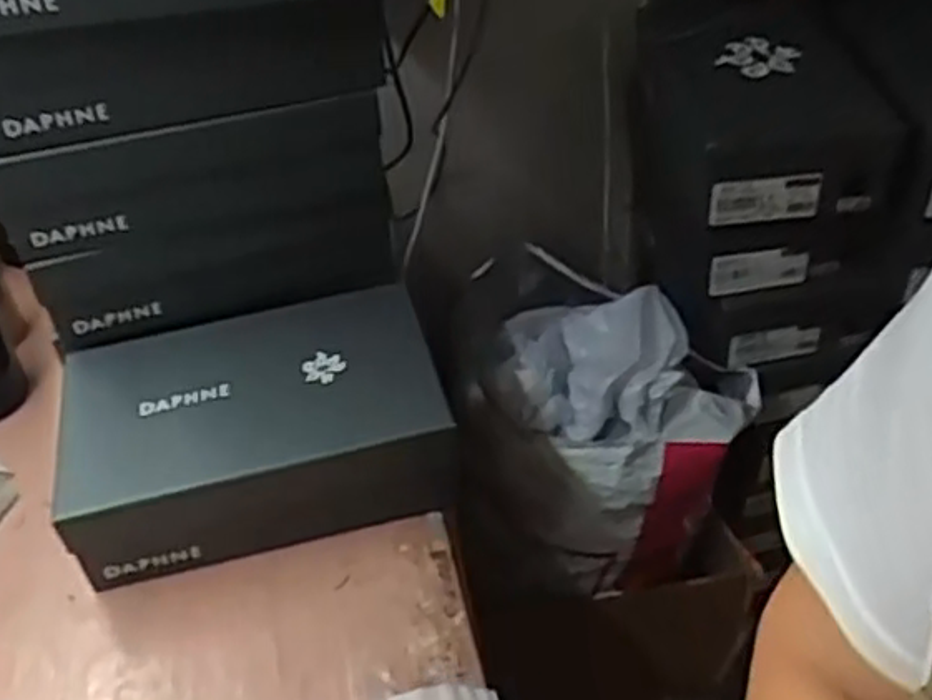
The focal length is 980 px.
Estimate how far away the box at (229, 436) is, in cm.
81.2
